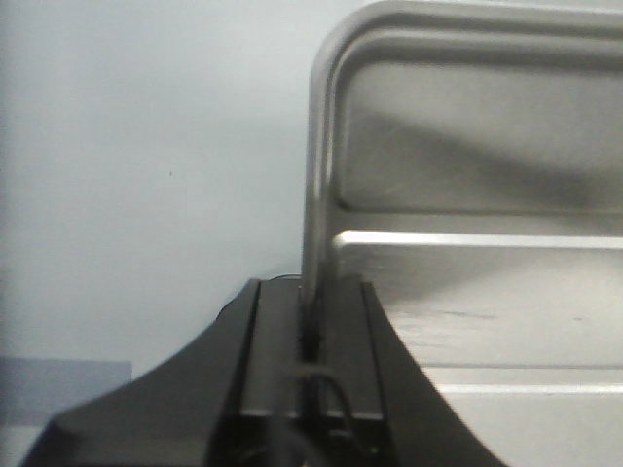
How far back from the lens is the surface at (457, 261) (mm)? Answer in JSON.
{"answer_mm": 156}
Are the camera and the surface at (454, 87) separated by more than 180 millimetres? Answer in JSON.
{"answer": false}
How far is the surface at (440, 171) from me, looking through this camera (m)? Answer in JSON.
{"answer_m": 0.150}
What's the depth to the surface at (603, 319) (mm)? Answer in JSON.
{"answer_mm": 167}
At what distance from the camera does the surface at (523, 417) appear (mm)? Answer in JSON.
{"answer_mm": 176}
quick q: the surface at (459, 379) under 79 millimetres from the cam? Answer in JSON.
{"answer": false}
